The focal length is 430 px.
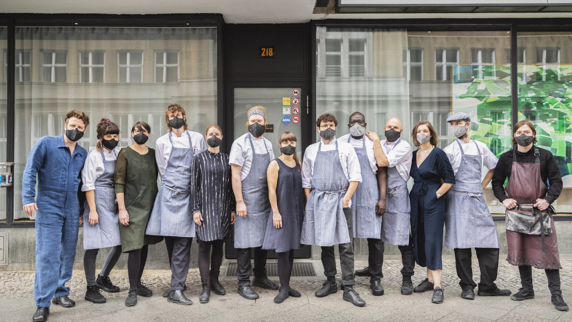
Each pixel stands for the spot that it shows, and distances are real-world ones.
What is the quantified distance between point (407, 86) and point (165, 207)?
4.04 meters

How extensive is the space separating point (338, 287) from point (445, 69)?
378cm

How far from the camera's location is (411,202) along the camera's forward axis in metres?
4.78

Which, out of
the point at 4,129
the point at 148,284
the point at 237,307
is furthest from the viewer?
the point at 4,129

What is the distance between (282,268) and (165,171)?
162 cm

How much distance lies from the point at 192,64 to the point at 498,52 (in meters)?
4.63

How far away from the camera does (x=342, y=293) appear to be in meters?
4.70

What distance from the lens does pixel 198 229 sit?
14.8 feet

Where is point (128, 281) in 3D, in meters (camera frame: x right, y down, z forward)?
(-1.94, 1.48, 5.26)

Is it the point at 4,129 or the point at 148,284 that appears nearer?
the point at 148,284

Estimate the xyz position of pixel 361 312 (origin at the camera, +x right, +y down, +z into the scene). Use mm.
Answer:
(739, 1476, 4160)

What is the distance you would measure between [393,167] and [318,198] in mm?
975

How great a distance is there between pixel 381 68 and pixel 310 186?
2.76 meters

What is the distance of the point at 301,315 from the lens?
405cm

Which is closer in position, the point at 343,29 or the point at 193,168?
the point at 193,168

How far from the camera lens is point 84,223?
14.6 feet

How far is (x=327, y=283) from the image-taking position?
4.71 metres

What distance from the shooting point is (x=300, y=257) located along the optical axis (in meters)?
6.31

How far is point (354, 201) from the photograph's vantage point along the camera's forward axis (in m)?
4.74

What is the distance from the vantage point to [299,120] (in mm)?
6422

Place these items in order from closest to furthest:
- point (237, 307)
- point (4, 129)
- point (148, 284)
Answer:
point (237, 307) → point (148, 284) → point (4, 129)

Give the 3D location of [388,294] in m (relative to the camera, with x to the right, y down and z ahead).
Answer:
(1.12, 1.47, 4.68)

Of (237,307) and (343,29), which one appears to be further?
(343,29)
